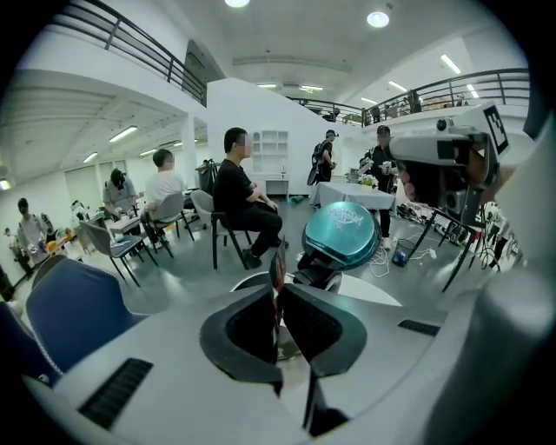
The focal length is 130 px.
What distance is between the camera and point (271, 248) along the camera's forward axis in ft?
5.912

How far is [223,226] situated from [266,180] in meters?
2.807

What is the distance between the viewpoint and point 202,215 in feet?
3.616

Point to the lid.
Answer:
(349, 234)

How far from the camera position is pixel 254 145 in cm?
348.3

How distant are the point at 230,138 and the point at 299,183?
3.299 meters

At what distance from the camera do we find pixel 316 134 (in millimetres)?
3515

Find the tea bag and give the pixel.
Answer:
(276, 265)

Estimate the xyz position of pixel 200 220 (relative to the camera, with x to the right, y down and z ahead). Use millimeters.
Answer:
(-1689, -12, 2616)

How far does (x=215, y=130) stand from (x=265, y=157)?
1763mm

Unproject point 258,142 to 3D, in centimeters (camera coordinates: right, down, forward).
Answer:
(-56.5, -225.1, 345.0)

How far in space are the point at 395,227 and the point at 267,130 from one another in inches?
159.12

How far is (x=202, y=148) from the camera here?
17.893ft

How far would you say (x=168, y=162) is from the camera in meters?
1.211

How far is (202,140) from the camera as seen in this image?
5286 mm

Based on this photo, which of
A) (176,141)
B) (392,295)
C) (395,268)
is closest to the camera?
(392,295)

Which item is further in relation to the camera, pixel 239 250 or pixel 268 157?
pixel 268 157

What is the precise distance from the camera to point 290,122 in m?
3.322

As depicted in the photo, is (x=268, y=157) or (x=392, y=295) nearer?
(x=392, y=295)
